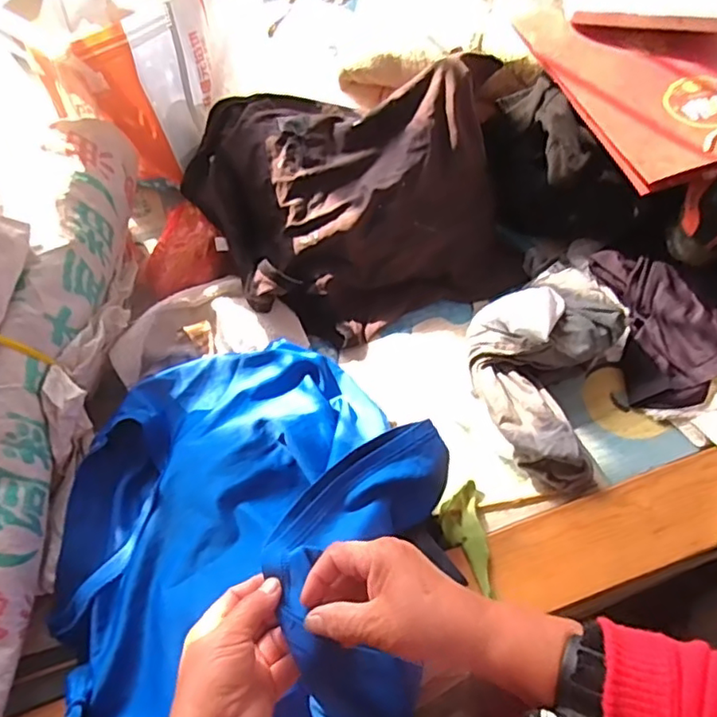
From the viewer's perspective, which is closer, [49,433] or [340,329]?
[49,433]

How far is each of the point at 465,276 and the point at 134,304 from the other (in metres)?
0.485

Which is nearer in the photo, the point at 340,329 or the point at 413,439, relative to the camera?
the point at 413,439

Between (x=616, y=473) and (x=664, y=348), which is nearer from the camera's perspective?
(x=616, y=473)

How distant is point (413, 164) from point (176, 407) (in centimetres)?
43.3

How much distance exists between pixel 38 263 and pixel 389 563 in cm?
52.7

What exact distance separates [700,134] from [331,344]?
531mm

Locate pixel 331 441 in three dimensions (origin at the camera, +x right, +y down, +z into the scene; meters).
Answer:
(-0.029, 0.089, 0.639)

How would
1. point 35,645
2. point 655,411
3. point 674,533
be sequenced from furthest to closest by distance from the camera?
point 655,411, point 674,533, point 35,645

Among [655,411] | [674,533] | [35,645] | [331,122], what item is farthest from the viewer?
[331,122]

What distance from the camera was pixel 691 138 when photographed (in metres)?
0.763

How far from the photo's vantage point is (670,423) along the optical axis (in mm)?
752

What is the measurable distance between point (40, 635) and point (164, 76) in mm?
709

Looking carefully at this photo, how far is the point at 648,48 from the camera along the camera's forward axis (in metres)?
0.883

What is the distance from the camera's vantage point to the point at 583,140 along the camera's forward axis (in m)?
0.801

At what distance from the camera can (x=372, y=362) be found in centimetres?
80.6

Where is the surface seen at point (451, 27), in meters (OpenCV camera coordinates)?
(0.147, -0.527, 0.970)

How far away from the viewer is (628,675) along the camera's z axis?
0.326 m

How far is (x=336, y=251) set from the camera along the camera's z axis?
806mm

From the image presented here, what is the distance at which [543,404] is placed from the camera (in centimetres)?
69.9

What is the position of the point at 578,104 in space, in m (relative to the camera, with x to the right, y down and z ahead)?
(0.281, -0.324, 0.785)

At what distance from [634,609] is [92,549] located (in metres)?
1.053

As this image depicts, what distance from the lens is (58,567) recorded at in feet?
2.017
